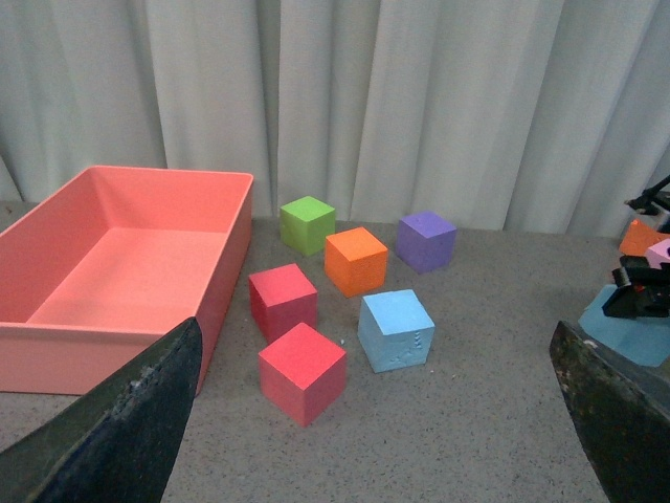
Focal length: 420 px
1. Measured from the camera, is the surface at (171, 393) farther than the surface at (659, 176)? Answer yes or no.
No.
2. With the surface at (190, 356) as zero, what's the depth of the surface at (329, 262)? Tell me briefly.
The surface at (329, 262) is farther by 47.9 centimeters.
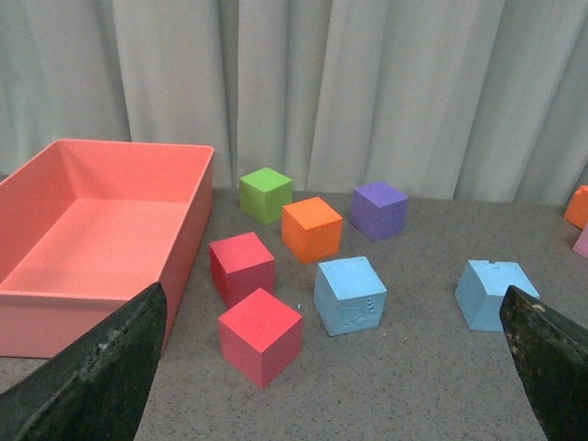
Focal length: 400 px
3. Measured from the camera, is the surface at (508, 333) farther than the surface at (33, 316)? Answer yes or no.
No.
4. With the surface at (248, 384) as zero, what's the depth of the surface at (41, 208)? Tell me briefly.
The surface at (41, 208) is farther by 17.0 centimeters.
